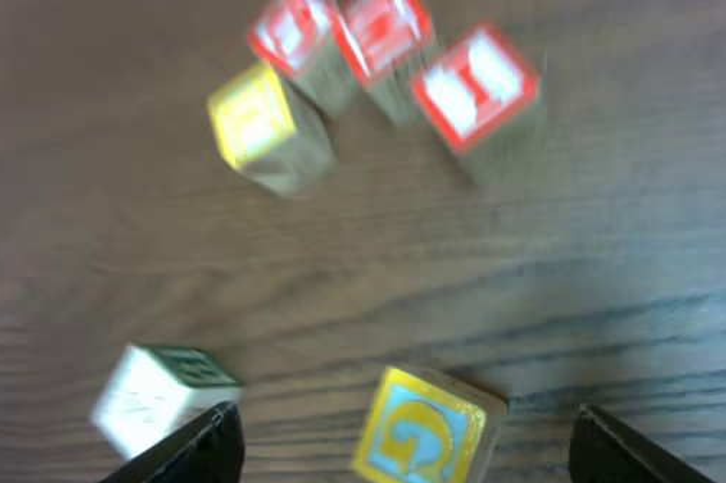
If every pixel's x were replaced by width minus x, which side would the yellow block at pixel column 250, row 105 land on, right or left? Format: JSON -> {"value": "right"}
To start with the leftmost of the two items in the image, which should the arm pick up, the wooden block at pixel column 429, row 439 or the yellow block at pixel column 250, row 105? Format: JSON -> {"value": "the yellow block"}
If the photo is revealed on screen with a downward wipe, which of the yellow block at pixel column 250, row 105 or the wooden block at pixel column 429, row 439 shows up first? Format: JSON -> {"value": "the yellow block"}
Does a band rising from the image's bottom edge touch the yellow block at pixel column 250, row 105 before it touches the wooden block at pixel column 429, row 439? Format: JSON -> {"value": "no"}
